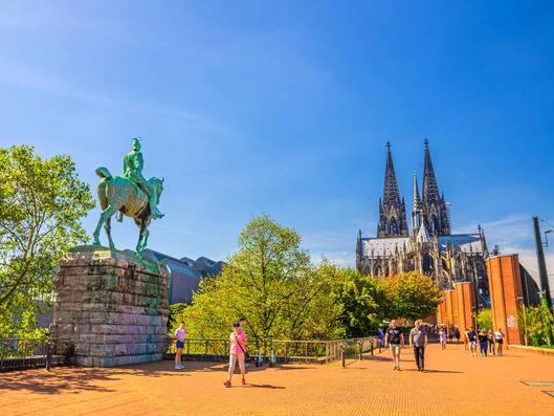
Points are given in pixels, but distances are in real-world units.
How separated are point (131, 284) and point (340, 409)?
28.4 ft

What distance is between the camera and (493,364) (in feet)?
62.4

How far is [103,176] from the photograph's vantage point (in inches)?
569

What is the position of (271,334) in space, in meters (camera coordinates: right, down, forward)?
(-0.31, 7.32, 25.58)

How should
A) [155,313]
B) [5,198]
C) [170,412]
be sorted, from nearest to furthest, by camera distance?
1. [170,412]
2. [155,313]
3. [5,198]

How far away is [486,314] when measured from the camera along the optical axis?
45.0 meters

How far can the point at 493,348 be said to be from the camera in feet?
85.9

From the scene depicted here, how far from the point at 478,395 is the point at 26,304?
64.3ft

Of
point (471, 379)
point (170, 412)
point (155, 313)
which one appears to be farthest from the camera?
point (155, 313)

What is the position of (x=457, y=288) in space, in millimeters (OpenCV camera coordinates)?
(24357, 10921, 60056)

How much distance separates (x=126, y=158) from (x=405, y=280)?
5262 centimetres

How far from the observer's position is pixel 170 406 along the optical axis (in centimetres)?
777

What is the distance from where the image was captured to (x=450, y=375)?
542 inches

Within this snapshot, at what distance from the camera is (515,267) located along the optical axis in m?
35.3

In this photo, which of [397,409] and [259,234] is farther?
[259,234]

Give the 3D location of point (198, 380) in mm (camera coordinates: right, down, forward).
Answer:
(-1963, 4317, 11062)

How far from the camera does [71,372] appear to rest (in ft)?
38.3

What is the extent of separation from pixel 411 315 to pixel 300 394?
5257cm

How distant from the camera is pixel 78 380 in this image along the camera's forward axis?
33.6 ft

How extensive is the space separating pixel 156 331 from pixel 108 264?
347 centimetres

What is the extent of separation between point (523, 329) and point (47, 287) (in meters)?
30.5

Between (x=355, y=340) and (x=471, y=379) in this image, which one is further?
(x=355, y=340)

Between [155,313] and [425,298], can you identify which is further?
[425,298]
